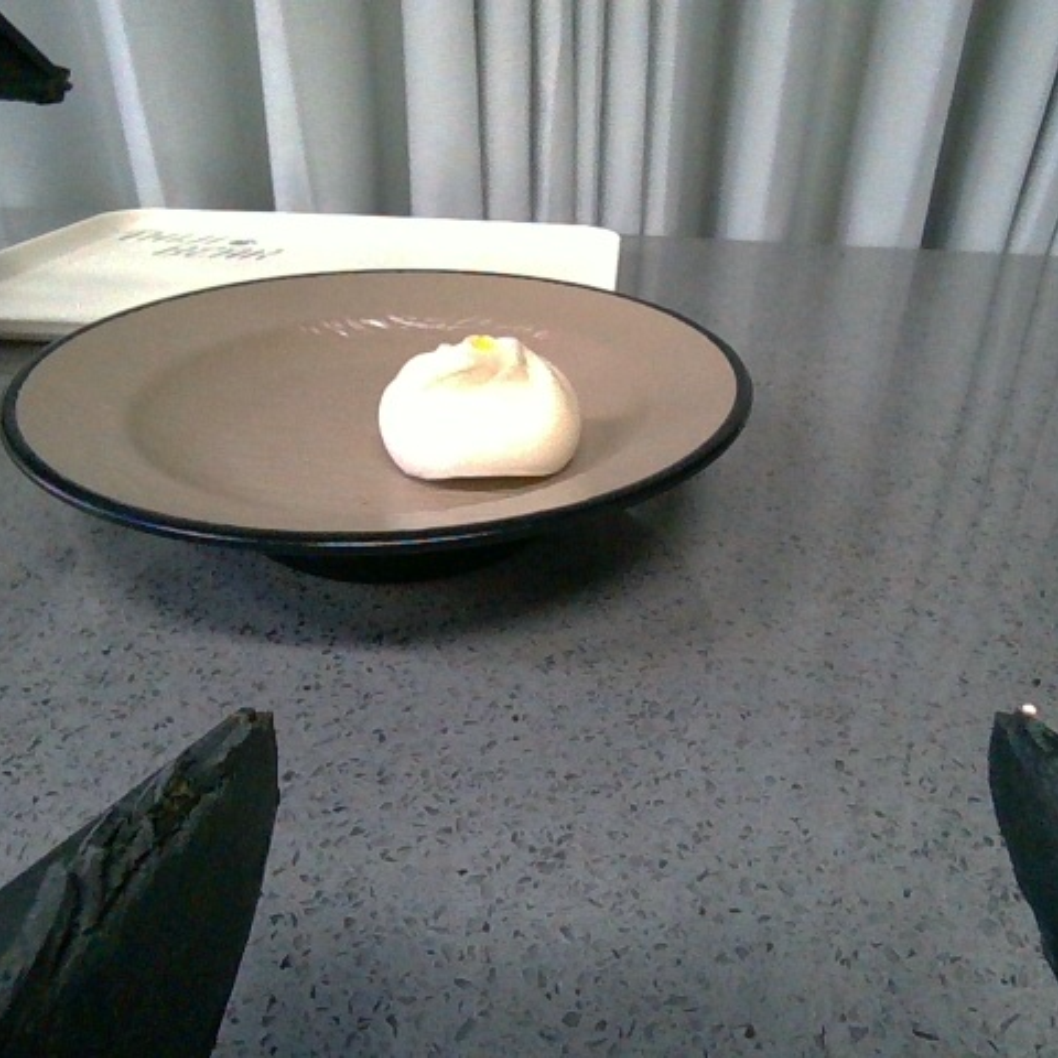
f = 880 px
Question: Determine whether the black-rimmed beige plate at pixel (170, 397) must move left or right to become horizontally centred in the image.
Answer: right

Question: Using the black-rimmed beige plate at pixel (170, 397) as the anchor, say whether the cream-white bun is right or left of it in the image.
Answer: right

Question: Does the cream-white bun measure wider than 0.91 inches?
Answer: yes

